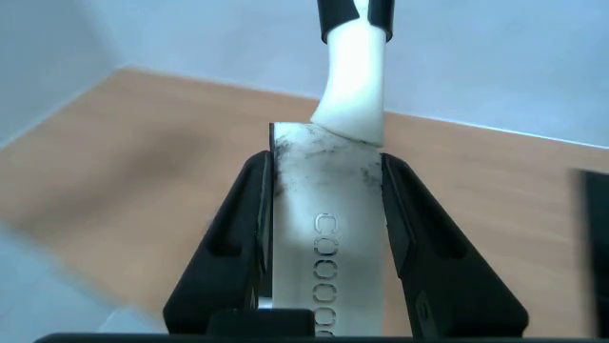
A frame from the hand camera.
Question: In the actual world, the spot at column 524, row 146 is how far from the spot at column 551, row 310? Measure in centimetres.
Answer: 29.6 centimetres

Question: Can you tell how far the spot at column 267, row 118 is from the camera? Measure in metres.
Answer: 0.727 metres

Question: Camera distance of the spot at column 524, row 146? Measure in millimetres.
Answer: 559 millimetres

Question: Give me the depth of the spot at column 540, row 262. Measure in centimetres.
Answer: 42.0 centimetres

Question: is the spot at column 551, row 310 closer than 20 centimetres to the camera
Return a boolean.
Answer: false

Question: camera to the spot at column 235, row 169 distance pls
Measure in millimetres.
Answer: 639 millimetres

